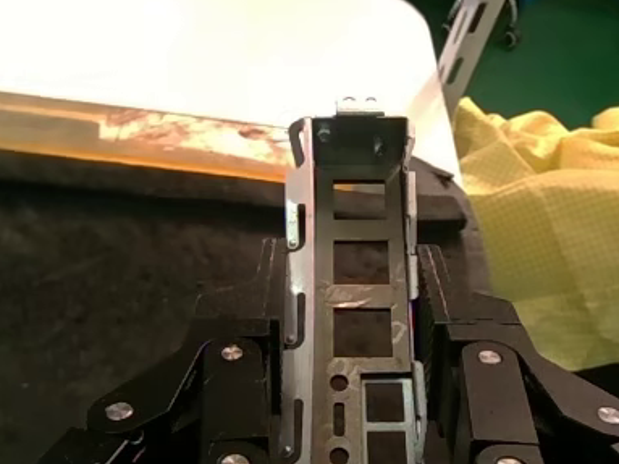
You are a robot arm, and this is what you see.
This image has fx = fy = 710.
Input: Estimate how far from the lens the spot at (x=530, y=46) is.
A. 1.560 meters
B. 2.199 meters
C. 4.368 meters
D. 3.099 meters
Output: B
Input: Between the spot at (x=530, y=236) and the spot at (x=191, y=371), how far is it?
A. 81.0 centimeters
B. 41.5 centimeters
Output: B
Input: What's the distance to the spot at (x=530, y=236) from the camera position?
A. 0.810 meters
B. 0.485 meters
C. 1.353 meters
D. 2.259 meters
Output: B
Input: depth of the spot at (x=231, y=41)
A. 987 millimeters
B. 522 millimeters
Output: B
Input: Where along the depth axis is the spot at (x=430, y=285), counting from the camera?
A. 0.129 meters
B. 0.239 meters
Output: A
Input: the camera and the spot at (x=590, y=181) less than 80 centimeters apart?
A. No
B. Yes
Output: B
